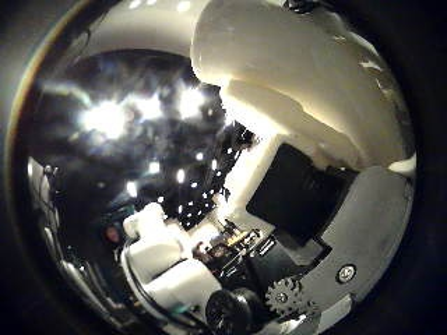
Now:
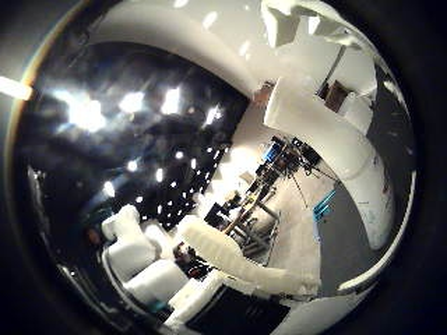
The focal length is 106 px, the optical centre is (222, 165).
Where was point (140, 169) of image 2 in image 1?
[161, 170]
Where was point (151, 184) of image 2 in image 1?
[173, 185]
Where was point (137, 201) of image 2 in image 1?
[159, 201]
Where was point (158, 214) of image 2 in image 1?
[179, 213]
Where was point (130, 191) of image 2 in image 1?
[152, 192]
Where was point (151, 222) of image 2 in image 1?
[172, 221]
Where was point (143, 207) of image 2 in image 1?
[164, 206]
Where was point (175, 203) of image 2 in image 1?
[195, 203]
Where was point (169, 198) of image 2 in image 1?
[191, 199]
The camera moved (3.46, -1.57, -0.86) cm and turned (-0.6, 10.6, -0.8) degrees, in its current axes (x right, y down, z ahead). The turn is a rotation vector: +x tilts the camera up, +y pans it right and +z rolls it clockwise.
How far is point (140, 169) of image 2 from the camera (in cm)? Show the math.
In image 1: (161, 170)
Lens distortion: too large to triangulate
Depth by eye ≈ 344.0 cm
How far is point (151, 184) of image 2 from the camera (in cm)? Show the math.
In image 1: (173, 185)
Lens distortion: too large to triangulate
Depth by eye ≈ 425.5 cm
